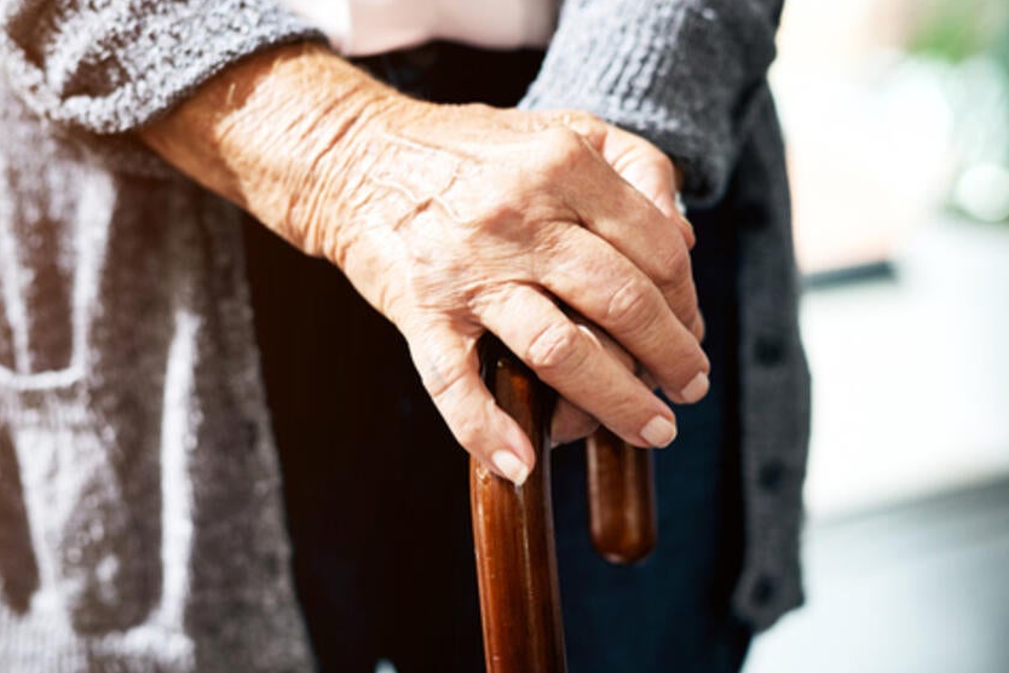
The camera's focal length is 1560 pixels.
Range to the wooden walking cane? Answer in a sentence. The scene depth at the wooden walking cane is 0.447 m.
Work out how far the surface at (13, 203) is from the wooden walking cane at (531, 523). Answer in a sentence. Between the surface at (13, 203) and the wooden walking cane at (531, 523), the distance is 0.253 m.
In the actual world, the surface at (613, 277) is how far from the surface at (113, 93)? Answer in a sentence. The surface at (613, 277) and the surface at (113, 93) sit about 0.176 m from each other.
What's the range from the camera to the surface at (719, 443)? Answer in a sentence. In camera coordinates, the surface at (719, 443) has a depth of 0.648 m.
Find the distance between the surface at (113, 93) and the camera. Answer in a sentence. In camera coordinates, the surface at (113, 93) has a depth of 0.505 m.
